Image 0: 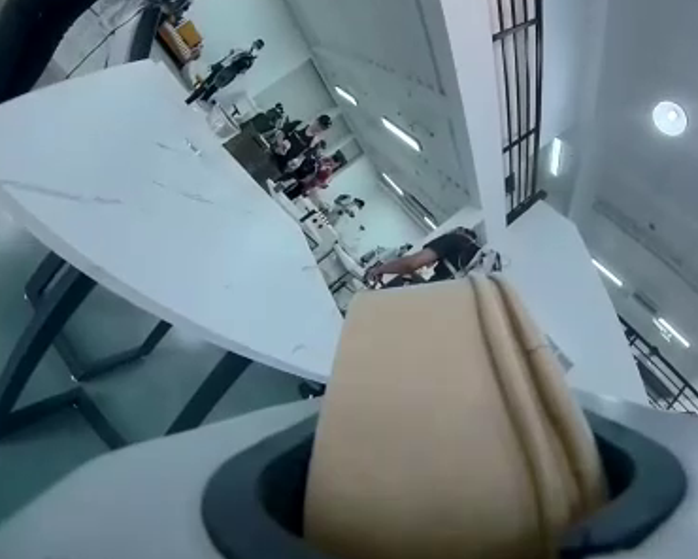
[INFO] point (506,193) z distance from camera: 401 cm
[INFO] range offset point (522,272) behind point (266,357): 361 cm
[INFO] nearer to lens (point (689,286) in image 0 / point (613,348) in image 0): point (613,348) in image 0
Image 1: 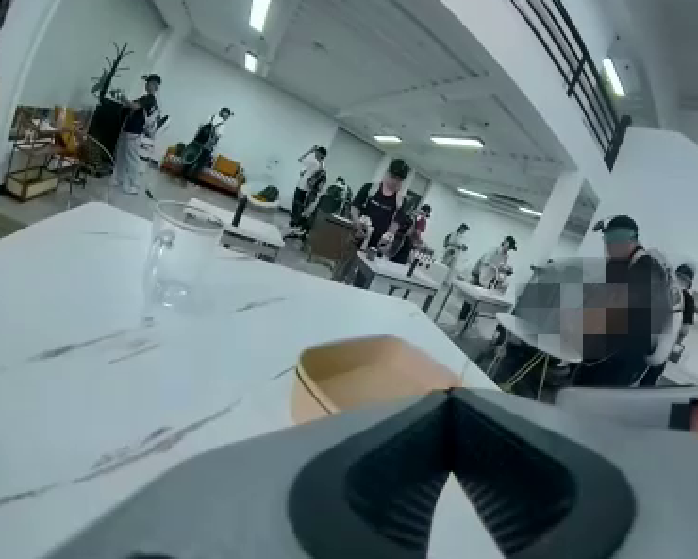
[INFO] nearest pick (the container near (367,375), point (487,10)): the container near (367,375)
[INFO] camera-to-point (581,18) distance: 191 cm
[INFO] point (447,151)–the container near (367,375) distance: 535 cm
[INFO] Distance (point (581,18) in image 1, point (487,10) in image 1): 222 cm
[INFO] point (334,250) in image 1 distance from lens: 432 cm
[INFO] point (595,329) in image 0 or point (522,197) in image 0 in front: point (595,329) in image 0
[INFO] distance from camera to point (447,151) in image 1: 474 cm
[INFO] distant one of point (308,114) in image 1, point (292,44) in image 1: point (308,114) in image 1
